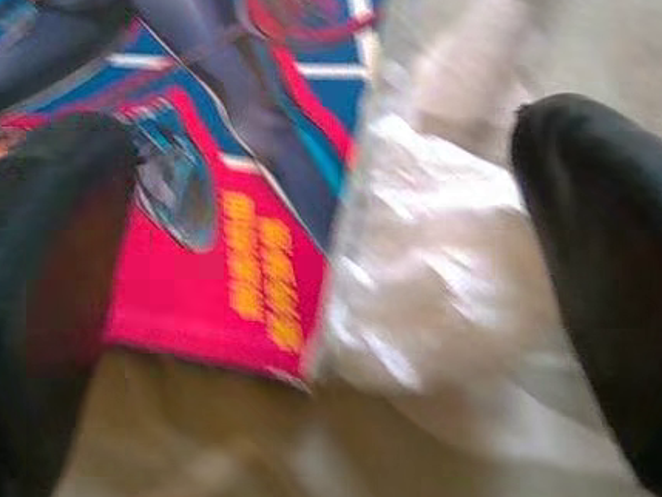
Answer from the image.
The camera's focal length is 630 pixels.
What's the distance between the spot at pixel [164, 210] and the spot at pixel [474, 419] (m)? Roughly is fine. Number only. 0.08
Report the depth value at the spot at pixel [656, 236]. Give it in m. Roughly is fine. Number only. 0.06
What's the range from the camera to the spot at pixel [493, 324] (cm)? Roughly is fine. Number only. 12
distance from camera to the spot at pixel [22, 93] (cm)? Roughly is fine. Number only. 15
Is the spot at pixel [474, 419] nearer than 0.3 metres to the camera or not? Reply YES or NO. YES
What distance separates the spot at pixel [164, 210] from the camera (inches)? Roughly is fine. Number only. 5
